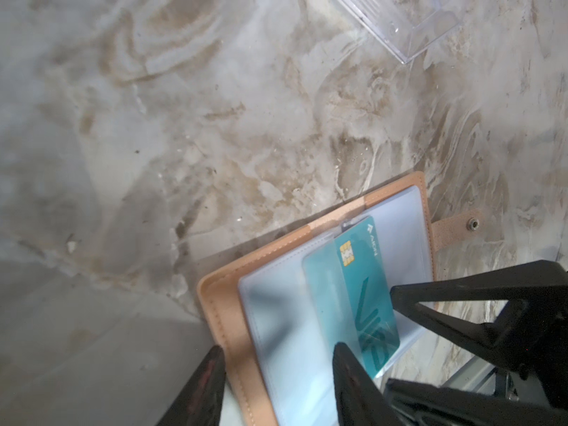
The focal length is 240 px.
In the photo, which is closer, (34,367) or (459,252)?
(34,367)

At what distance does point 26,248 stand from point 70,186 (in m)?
0.021

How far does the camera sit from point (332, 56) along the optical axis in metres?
0.130

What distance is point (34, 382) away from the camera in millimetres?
70

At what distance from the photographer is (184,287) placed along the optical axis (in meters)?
0.093

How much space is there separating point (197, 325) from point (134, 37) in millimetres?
101

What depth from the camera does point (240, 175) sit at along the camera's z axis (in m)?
0.104

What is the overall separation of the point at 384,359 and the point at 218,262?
119 mm

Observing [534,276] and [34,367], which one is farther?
[534,276]

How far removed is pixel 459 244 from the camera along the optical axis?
212 mm

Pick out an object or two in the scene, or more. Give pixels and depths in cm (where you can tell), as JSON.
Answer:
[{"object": "teal VIP credit card", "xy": [366, 294], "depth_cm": 13.5}, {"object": "clear acrylic rack", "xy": [403, 32]}]

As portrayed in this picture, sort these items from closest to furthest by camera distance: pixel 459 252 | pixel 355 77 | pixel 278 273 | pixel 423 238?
pixel 278 273
pixel 355 77
pixel 423 238
pixel 459 252

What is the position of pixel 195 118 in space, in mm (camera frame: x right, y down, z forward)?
(-35, -34, 94)

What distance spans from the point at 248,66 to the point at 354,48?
0.069 metres

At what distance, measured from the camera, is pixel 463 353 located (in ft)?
0.748

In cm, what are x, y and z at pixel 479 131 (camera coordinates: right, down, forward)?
(17.5, -6.8, 22.3)

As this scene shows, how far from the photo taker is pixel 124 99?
0.082 meters

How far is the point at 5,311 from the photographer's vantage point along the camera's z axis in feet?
0.220
